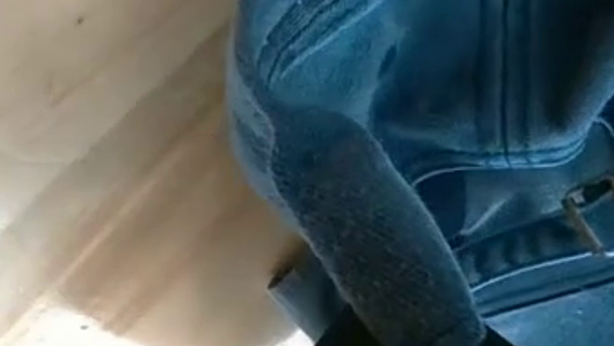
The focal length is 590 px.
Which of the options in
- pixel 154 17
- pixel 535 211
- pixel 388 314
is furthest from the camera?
pixel 535 211

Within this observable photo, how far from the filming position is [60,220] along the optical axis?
0.418 feet

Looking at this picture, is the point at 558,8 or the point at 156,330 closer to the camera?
the point at 558,8

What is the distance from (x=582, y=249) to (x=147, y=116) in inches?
4.57

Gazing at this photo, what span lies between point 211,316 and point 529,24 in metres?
0.12

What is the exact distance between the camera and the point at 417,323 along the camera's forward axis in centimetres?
8.3

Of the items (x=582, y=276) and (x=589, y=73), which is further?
(x=582, y=276)

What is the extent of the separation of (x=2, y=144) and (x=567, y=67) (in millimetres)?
122

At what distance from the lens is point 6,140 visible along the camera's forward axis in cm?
11.0

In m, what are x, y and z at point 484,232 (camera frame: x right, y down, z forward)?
(0.046, 0.015, 0.148)

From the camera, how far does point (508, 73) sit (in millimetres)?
137

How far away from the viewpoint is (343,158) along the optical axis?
0.283 feet

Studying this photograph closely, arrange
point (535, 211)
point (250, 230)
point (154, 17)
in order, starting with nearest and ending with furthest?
1. point (154, 17)
2. point (535, 211)
3. point (250, 230)

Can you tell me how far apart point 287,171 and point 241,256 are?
0.10 meters

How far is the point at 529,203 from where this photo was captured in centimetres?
14.8

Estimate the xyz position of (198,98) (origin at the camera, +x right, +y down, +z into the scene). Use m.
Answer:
(-0.024, -0.017, 0.136)

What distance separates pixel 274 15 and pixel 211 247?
0.260 ft

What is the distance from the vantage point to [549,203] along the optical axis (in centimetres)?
14.9

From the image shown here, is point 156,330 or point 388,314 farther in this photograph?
point 156,330

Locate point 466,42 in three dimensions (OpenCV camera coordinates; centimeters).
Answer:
(3.7, -3.0, 13.6)

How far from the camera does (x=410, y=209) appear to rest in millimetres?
85

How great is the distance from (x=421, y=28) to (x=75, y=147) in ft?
0.25

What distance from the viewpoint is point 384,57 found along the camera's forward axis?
0.13 m
